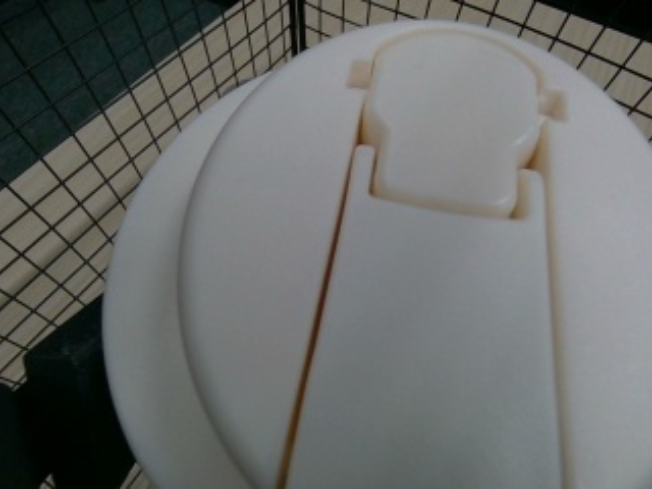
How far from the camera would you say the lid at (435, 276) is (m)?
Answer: 0.055
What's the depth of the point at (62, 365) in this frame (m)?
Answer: 0.064
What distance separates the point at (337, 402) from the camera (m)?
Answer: 0.050
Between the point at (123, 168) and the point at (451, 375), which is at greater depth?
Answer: point at (123, 168)
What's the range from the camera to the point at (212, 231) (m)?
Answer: 0.062
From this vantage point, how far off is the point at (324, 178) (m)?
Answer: 0.065
